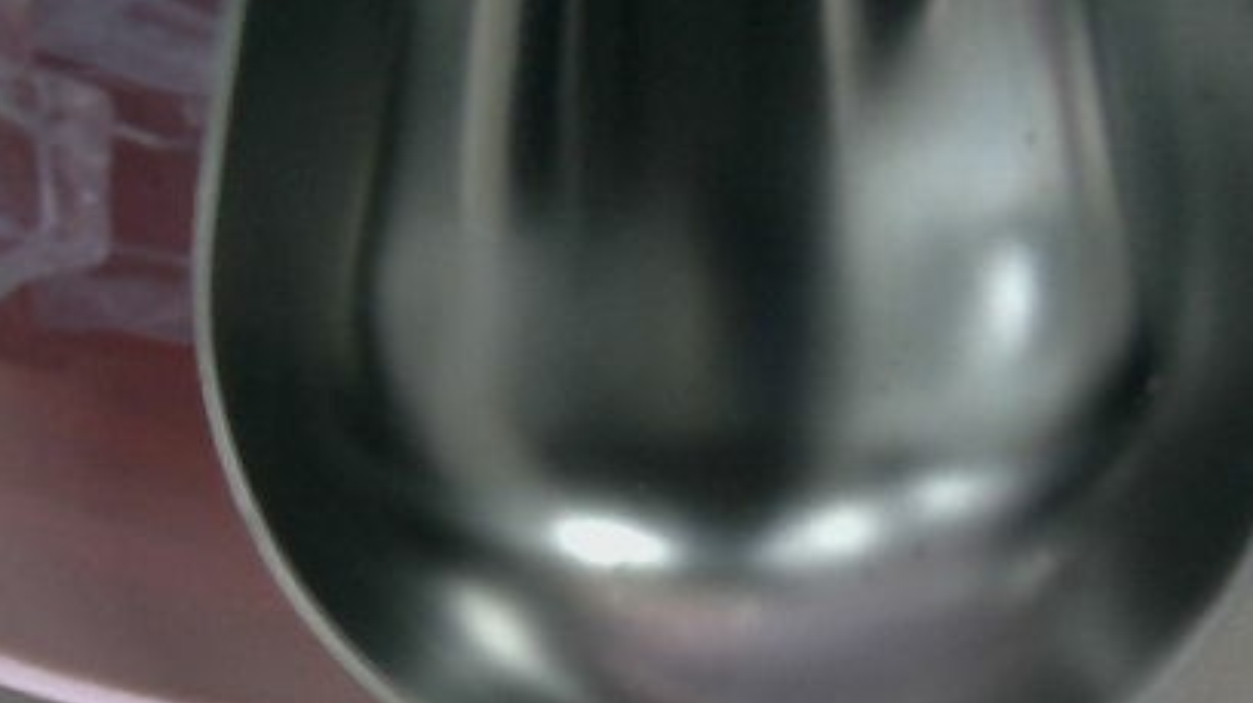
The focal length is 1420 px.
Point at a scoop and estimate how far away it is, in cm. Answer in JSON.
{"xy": [766, 240], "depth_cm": 11.9}
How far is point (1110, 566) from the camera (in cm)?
12.9
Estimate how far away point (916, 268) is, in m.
0.121
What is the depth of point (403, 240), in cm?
12.5
